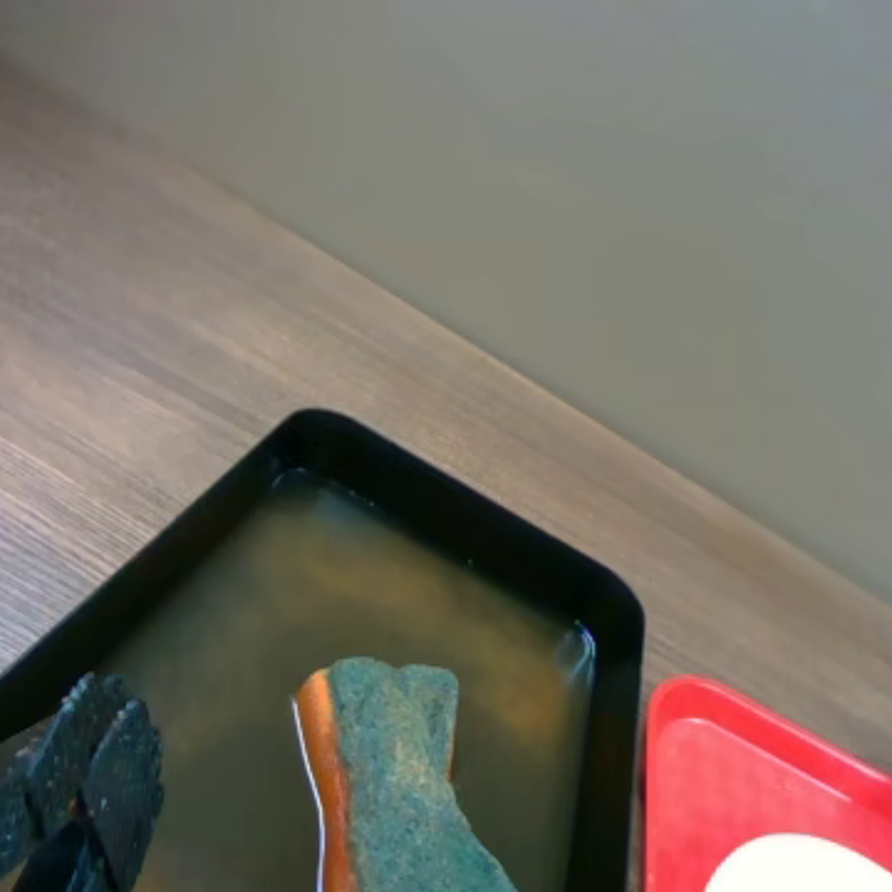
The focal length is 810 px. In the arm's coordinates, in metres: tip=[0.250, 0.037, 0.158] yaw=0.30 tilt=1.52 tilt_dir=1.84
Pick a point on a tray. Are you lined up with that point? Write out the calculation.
Tray: at (340, 556)
Going straight down, the gripper lands: below the image
Error right in the image ≈ -0.008 m
Error up in the image ≈ 0.223 m
Image right, in the arm's axes = (cos(yaw), sin(yaw)) = (cos(0.30), sin(0.30)) = (0.955, 0.296)
Image up, in the arm's axes = (-sin(yaw), cos(yaw)) = (-0.296, 0.955)
Move = error right × image right + error up × image up = -0.008 × (0.955, 0.296) + 0.223 × (-0.296, 0.955) = (-0.074, 0.211) m
Target = tip + move = (0.250, 0.037) + (-0.074, 0.211) = (0.176, 0.248) m
Distance to move = √((-0.074)² + 0.211²) = 0.224 m
Lined up (within 0.02 m)? 0.224 ≥ 0.02, so no
